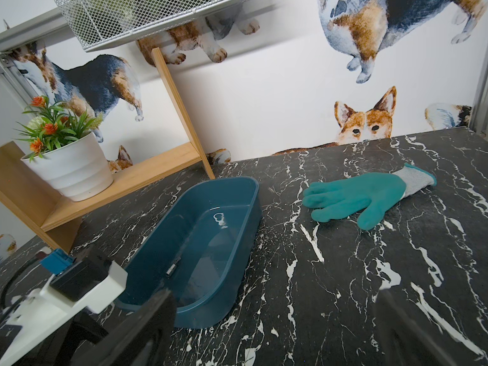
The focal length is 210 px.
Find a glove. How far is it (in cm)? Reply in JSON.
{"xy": [372, 191], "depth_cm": 36.9}
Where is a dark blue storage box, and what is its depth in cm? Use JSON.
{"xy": [201, 238], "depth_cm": 40.4}
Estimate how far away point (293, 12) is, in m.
0.470
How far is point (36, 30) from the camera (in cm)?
55.0
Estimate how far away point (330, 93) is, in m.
0.542
